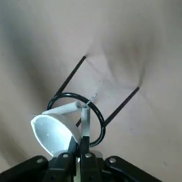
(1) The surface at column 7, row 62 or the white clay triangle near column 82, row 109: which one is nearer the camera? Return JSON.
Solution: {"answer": "white clay triangle near column 82, row 109"}
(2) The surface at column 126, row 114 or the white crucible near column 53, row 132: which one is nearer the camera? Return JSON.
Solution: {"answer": "white crucible near column 53, row 132"}
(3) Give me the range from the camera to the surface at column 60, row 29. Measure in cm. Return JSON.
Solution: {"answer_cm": 27.0}
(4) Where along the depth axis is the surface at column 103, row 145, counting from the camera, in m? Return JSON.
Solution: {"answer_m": 0.358}
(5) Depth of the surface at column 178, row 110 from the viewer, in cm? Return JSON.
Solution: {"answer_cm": 25.2}
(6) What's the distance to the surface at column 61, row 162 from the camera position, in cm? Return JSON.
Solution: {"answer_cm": 9.9}
